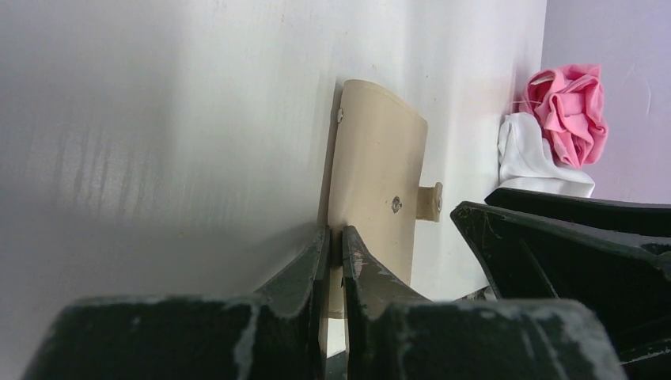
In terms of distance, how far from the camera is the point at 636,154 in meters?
0.59

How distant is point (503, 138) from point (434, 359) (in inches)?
16.64

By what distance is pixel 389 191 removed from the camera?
0.568ft

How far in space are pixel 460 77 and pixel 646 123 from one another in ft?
1.70

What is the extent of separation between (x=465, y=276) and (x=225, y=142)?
0.986 ft

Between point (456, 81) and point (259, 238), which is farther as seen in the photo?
point (456, 81)

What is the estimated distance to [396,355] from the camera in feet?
0.10

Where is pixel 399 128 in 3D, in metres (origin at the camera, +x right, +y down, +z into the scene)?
(0.030, -0.032, 0.175)

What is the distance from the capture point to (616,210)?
5.99 inches

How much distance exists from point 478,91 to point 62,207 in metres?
0.33

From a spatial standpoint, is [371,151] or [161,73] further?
[371,151]

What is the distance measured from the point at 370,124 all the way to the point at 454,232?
0.600 ft

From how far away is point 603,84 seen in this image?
2.044 ft

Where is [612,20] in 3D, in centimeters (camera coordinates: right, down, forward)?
(50.0, -31.3, 62.3)

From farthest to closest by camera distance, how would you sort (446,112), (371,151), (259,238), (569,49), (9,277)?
1. (569,49)
2. (446,112)
3. (371,151)
4. (259,238)
5. (9,277)

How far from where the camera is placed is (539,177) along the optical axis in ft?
1.32

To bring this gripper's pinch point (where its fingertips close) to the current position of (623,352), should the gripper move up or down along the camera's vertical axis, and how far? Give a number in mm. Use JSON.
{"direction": "down", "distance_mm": 37}

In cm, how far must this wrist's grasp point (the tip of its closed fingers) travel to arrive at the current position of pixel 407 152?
6.4

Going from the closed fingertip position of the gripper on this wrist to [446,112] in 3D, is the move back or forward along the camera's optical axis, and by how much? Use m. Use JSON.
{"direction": "forward", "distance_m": 0.118}

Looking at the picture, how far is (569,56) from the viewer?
25.95 inches

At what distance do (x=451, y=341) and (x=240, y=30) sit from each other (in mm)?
115

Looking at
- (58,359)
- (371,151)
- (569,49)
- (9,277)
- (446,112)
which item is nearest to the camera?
(58,359)

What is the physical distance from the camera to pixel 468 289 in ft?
1.16

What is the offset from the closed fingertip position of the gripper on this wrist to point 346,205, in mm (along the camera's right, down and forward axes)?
(5, -12, 0)

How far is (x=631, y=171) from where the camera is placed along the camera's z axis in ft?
1.93

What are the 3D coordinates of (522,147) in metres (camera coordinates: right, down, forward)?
(0.212, -0.050, 0.396)

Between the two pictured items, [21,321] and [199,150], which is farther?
[199,150]
